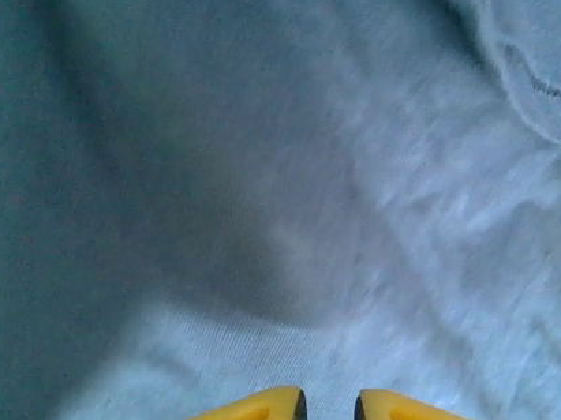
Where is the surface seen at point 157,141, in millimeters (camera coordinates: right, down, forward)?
(-24, -14, 109)

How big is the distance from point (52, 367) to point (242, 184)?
0.053 metres

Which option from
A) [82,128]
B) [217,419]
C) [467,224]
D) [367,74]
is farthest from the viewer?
[467,224]

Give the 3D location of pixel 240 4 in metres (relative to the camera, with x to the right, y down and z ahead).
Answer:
(-0.008, -0.041, 0.110)

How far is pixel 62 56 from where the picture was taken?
3.93 inches

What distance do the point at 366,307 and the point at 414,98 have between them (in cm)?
5.7

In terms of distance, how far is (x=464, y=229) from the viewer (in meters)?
0.157

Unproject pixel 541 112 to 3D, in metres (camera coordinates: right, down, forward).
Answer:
(0.081, -0.030, 0.160)

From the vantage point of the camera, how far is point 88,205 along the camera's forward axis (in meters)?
0.109

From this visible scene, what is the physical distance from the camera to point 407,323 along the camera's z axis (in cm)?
15.2

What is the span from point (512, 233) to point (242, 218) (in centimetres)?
9.6

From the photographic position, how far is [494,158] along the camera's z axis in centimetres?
15.7

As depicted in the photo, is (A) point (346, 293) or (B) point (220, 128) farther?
(A) point (346, 293)

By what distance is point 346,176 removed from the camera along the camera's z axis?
132mm

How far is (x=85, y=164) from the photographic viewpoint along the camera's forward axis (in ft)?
0.350

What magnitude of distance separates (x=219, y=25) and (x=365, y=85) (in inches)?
1.56

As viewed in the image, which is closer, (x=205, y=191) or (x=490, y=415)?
(x=205, y=191)

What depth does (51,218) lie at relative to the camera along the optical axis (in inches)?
4.18

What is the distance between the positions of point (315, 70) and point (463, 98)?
0.049 metres

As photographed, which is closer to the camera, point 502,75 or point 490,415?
point 502,75

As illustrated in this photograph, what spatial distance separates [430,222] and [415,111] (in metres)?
0.033

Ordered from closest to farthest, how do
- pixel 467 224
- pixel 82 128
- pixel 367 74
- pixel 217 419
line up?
1. pixel 217 419
2. pixel 82 128
3. pixel 367 74
4. pixel 467 224

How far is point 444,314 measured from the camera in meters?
0.158
